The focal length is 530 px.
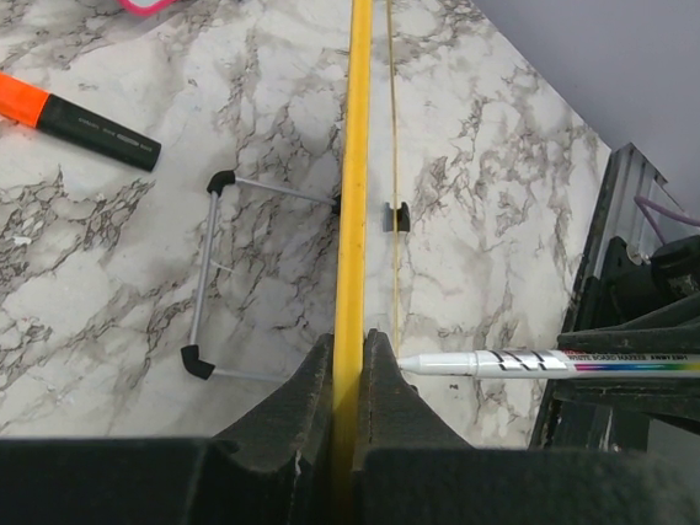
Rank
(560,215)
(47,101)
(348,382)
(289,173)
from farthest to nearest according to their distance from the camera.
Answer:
(560,215)
(289,173)
(47,101)
(348,382)

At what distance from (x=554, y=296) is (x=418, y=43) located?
1.084 ft

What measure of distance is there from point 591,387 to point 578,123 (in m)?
0.664

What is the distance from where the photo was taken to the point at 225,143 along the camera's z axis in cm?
42.7

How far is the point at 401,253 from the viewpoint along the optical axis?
0.476m

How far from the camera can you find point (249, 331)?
0.374m

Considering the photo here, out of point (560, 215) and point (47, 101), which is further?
point (560, 215)

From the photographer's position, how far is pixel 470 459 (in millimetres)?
33

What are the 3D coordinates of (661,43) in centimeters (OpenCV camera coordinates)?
(41.4, -29.2, 68.8)

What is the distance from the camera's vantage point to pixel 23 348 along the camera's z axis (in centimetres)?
30.3

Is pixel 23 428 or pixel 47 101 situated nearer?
pixel 23 428

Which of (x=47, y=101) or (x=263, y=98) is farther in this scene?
(x=263, y=98)

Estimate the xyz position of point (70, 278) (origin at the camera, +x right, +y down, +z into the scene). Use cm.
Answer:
(-16.9, 1.0, 33.1)

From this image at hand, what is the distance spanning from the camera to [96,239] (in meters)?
0.347

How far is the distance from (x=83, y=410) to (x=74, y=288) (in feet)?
0.242

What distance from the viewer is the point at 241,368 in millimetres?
361

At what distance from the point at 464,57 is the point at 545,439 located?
46.2cm

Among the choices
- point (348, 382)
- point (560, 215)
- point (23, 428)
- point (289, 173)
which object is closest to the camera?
point (348, 382)

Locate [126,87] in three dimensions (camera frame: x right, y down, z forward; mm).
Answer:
(-164, -129, 403)

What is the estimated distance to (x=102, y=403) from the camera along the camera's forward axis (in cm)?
31.1

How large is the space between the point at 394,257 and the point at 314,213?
8.1 centimetres

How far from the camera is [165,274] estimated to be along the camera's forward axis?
36.0 cm

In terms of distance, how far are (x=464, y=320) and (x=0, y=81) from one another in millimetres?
387
